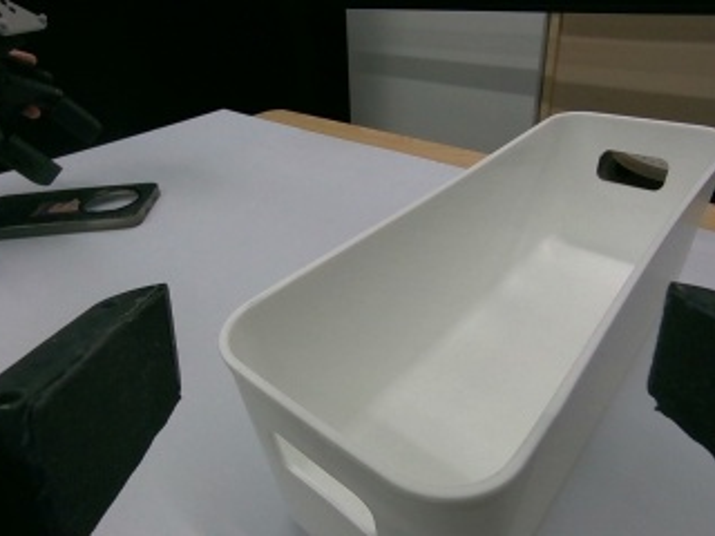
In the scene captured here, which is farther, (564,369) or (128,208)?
(128,208)

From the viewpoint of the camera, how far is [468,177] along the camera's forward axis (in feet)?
0.786

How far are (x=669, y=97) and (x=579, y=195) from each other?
1.176 meters

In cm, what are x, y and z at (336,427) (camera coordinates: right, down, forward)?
(-0.9, 7.2, 21.9)

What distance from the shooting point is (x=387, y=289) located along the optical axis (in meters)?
0.217

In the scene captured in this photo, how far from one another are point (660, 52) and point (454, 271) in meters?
1.281

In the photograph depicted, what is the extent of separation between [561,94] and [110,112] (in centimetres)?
119.4

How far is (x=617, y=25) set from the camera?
3.976 ft

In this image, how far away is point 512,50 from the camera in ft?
4.568

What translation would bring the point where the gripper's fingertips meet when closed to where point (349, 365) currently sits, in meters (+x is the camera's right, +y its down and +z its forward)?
(-0.015, 0.036, 0.102)

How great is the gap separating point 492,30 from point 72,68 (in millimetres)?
1095

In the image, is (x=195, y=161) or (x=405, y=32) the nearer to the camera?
(x=195, y=161)

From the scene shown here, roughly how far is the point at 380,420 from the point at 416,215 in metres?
0.098

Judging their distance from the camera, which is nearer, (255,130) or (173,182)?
(173,182)

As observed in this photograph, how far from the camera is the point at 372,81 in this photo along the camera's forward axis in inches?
67.14

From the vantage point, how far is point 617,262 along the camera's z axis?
12.60 inches

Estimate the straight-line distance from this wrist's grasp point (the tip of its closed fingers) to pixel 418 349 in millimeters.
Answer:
149

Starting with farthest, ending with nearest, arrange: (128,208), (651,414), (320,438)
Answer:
1. (128,208)
2. (651,414)
3. (320,438)

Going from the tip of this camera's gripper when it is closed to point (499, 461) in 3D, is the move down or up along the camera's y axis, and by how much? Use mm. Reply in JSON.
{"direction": "down", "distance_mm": 78}

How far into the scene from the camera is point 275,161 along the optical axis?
1.790 feet

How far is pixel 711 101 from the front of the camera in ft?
3.825

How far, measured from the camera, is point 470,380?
247mm

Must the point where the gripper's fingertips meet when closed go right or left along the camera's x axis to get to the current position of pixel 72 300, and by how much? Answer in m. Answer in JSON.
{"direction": "left", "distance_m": 0.209}

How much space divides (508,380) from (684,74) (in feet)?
4.263

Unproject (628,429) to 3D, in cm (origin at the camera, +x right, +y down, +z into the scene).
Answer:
(12.4, 7.4, 21.7)

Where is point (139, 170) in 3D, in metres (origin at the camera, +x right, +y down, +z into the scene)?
(-0.247, -0.111, 0.555)

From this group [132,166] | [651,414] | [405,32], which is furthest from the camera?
[405,32]
